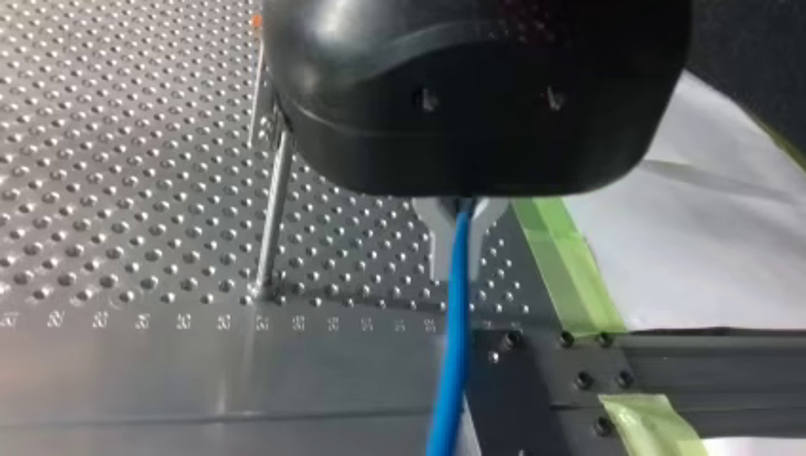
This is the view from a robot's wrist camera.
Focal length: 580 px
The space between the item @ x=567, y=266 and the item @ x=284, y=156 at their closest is 19.1 centimeters.
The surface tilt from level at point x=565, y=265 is 0°.
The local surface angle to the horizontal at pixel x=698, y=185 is 1°.
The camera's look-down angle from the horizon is 42°.
